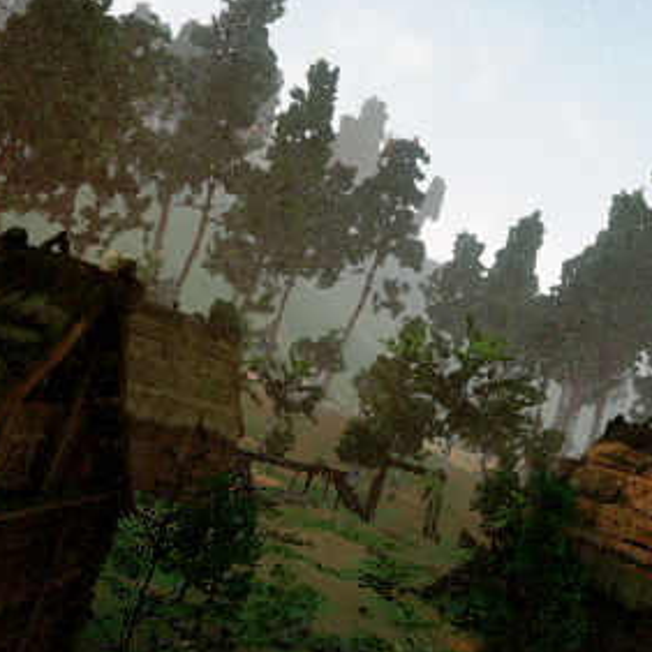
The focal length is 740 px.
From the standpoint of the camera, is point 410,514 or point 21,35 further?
point 21,35

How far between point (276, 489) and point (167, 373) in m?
10.9

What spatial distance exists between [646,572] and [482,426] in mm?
32719

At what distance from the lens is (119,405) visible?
15.2 m

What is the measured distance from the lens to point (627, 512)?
2132cm

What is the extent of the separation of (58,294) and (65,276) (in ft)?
1.24

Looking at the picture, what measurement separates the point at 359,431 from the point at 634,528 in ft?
79.6

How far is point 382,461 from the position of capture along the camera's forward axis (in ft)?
149

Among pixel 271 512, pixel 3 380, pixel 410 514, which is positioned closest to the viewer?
pixel 3 380

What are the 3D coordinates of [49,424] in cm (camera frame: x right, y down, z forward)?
(-478, 163, 1404)

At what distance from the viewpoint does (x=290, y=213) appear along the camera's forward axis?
238 ft

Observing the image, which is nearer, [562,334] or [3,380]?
[3,380]

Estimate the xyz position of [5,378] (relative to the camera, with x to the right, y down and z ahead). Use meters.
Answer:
(-4.56, 0.67, 11.52)

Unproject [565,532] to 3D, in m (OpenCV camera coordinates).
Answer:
(7.09, 5.95, 21.70)

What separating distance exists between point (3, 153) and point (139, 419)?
32693mm

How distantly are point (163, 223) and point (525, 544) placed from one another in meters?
63.9

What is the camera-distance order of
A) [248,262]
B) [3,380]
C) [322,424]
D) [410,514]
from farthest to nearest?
[248,262] → [322,424] → [410,514] → [3,380]

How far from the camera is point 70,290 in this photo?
1314 centimetres

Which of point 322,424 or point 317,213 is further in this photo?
point 317,213

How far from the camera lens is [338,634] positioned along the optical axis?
23.1 m

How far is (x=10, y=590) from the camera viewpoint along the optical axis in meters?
13.8

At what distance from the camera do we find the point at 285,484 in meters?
43.5

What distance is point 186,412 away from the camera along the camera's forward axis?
33.5m
